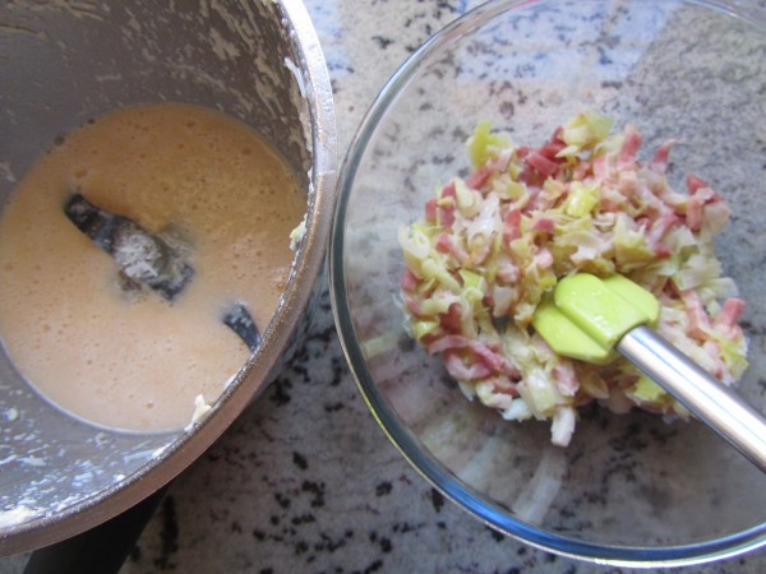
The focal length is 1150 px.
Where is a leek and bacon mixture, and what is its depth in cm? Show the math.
Location: (553, 241)
Opposite edges: (405, 272), (719, 264)
Span in pixels = √((719 - 405)² + (272 - 264)²) = 314 px
Actual span ≈ 14.8 cm
Distance = focal length × actual span / span in pixels = 1150 × 14.8 / 314 = 54.2 cm
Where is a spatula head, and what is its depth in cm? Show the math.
Location: (593, 315)
Opposite edges: (536, 329), (655, 299)
Span in pixels = √((655 - 536)² + (329 - 299)²) = 123 px
Actual span ≈ 5.6 cm
Distance = focal length × actual span / span in pixels = 1150 × 5.6 / 123 = 52.4 cm
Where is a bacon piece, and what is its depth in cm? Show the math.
Location: (464, 369)
Opposite edges: (444, 360), (488, 375)
Span in pixels = √((488 - 444)² + (375 - 360)²) = 46 px
Actual span ≈ 2.2 cm
Distance = focal length × actual span / span in pixels = 1150 × 2.2 / 46 = 55.0 cm
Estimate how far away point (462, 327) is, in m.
0.540
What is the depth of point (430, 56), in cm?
55.6
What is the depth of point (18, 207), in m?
0.606
